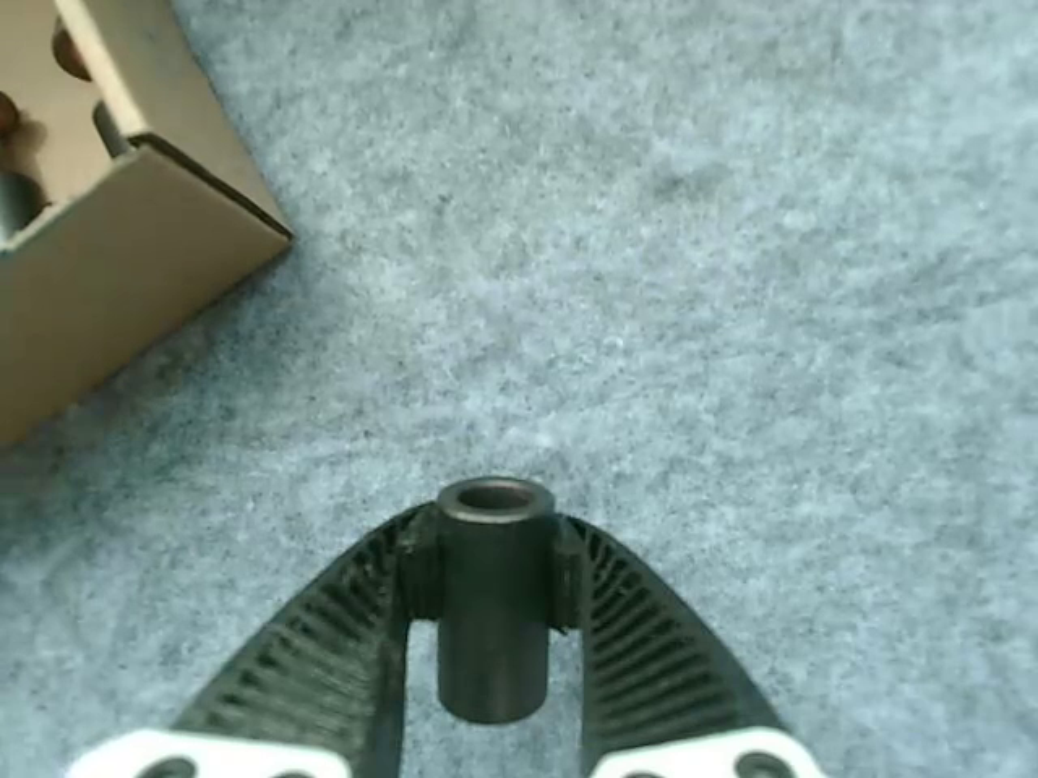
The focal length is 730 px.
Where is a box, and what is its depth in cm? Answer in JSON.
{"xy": [150, 230], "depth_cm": 14.5}
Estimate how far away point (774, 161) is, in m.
0.153
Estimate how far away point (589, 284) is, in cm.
15.8
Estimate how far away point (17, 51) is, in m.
0.202
